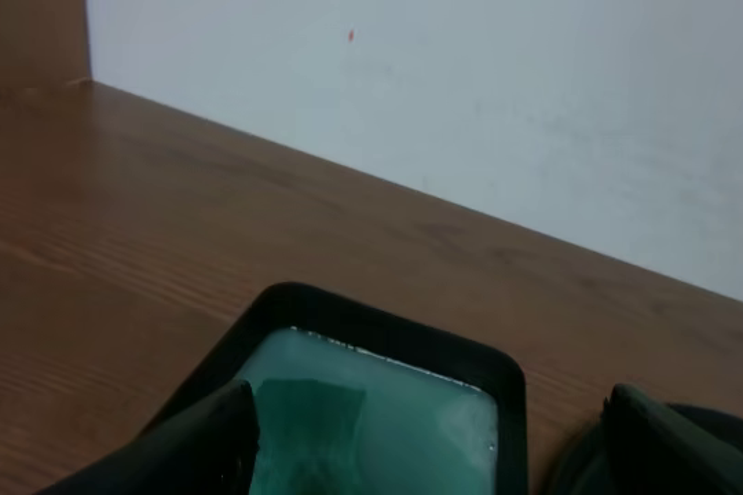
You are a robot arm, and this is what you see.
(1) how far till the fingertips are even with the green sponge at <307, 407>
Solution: Roughly 11.8 cm.
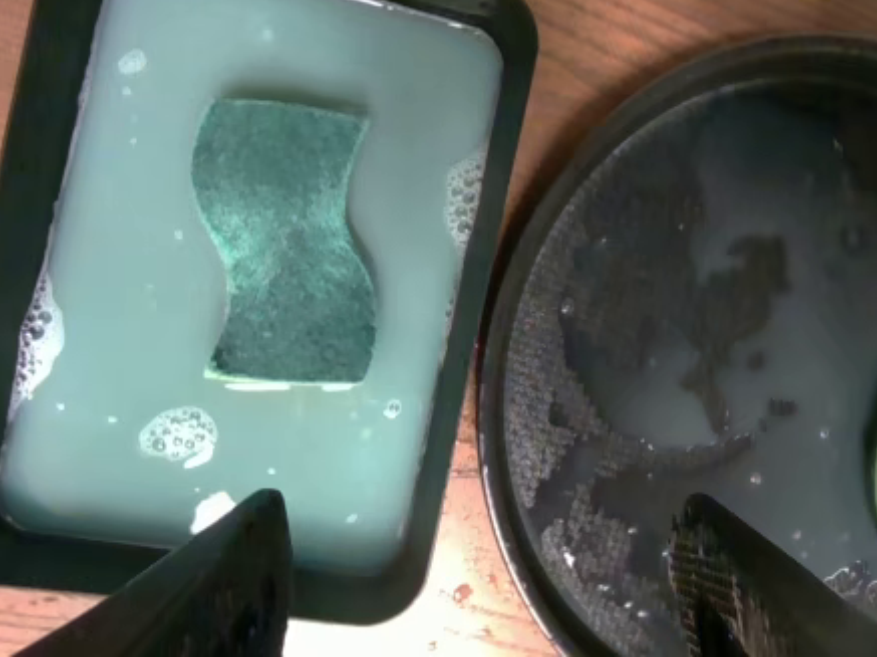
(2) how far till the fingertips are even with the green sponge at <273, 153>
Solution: Roughly 19.9 cm.
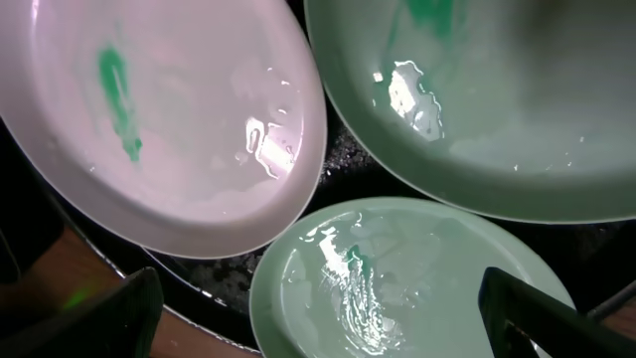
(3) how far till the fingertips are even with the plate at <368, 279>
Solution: Roughly 8.6 cm.
